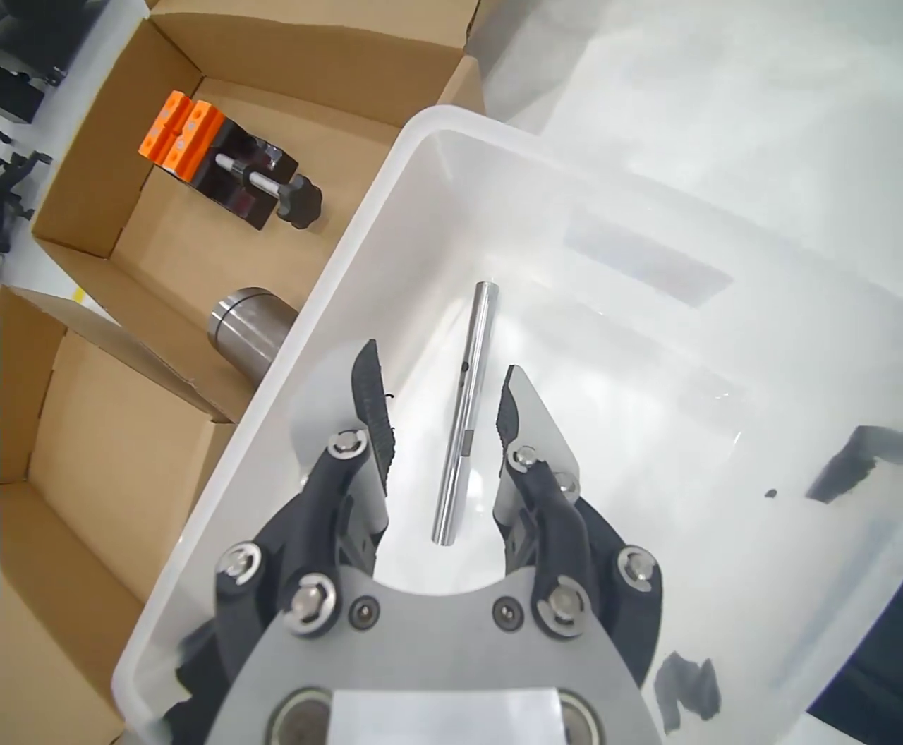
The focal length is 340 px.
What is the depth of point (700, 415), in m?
0.17
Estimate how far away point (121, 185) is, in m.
0.29
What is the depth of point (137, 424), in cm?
28.0
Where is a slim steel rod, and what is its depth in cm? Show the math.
Pixel: (464, 415)
Opposite edges: (443, 545), (490, 282)
Apparent size = √((490 - 443)² + (545 - 282)²) = 267 px
True size ≈ 15.7 cm
Depth = focal length × true size / apparent size = 340 × 15.7 / 267 = 20.0 cm
